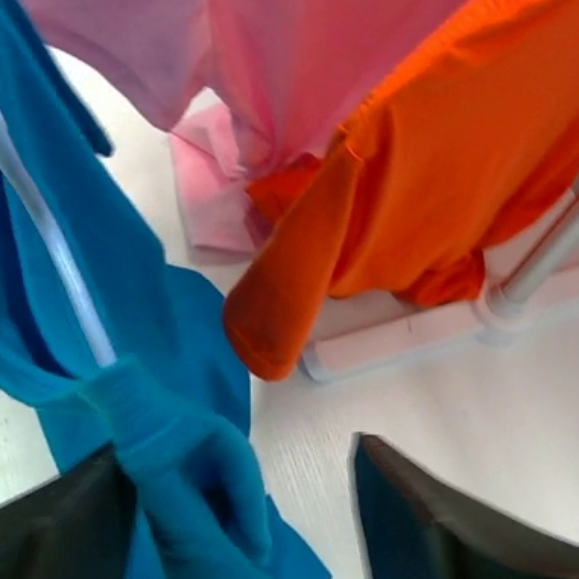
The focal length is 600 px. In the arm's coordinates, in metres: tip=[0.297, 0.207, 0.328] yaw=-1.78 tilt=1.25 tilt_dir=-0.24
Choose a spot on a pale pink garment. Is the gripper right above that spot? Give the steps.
Pale pink garment: pixel (289, 64)
Spot straight below the gripper: (209, 556)
Gap right in the image ~ 0.044 m
Gap up in the image ~ 0.326 m
Image right, in the arm's axes = (cos(yaw), sin(yaw)) = (cos(-1.78), sin(-1.78)) = (-0.208, -0.978)
Image up, in the arm's axes = (-sin(yaw), cos(yaw)) = (0.978, -0.208)
Move = gap right * image right + gap up * image up = 0.044 * (-0.208, -0.978) + 0.326 * (0.978, -0.208) = (0.310, -0.111) m
Target = tip + move = (0.297, 0.207) + (0.310, -0.111) = (0.607, 0.096) m
Length of the move = sqrt(0.310**2 + (-0.111)**2) = 0.329 m
Lined up (within 0.02 m)? 0.329 >= 0.02, so no
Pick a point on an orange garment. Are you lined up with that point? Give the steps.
Orange garment: pixel (465, 145)
Spot straight below the gripper: (209, 556)
Gap right in the image ~ 0.116 m
Gap up in the image ~ 0.179 m
Image right, in the arm's axes = (cos(yaw), sin(yaw)) = (cos(-1.78), sin(-1.78)) = (-0.208, -0.978)
Image up, in the arm's axes = (-sin(yaw), cos(yaw)) = (0.978, -0.208)
Move = gap right * image right + gap up * image up = 0.116 * (-0.208, -0.978) + 0.179 * (0.978, -0.208) = (0.151, -0.151) m
Target = tip + move = (0.297, 0.207) + (0.151, -0.151) = (0.448, 0.056) m
Length of the move = sqrt(0.151**2 + (-0.151)**2) = 0.214 m
Lined up (within 0.02 m)? 0.214 >= 0.02, so no
